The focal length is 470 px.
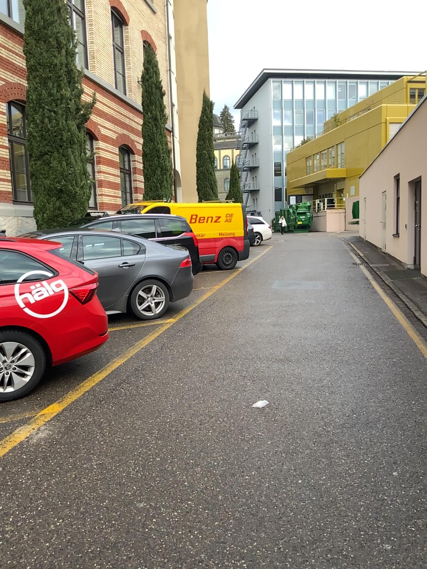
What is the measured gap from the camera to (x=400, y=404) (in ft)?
12.6

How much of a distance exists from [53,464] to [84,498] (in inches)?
18.6

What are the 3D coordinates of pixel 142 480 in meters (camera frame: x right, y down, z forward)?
(-0.42, 1.21, 2.84)

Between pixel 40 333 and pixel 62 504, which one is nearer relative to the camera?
pixel 62 504

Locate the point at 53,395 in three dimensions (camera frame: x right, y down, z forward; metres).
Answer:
(-1.39, 1.03, 4.14)

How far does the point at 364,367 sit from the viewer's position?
468cm

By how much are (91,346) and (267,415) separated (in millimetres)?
1898

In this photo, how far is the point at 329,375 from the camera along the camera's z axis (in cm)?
450

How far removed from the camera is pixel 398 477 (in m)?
2.80

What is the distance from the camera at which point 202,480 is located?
111 inches

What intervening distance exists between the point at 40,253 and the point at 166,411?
1.95 metres

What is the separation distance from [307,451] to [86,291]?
255cm

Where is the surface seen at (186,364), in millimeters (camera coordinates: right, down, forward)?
(-263, 880, 4828)

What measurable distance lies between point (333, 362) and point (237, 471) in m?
2.21

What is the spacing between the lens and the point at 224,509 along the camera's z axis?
255 cm

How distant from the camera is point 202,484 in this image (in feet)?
9.12

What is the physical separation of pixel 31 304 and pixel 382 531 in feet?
10.4

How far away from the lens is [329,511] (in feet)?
8.24

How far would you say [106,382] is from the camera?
445 cm
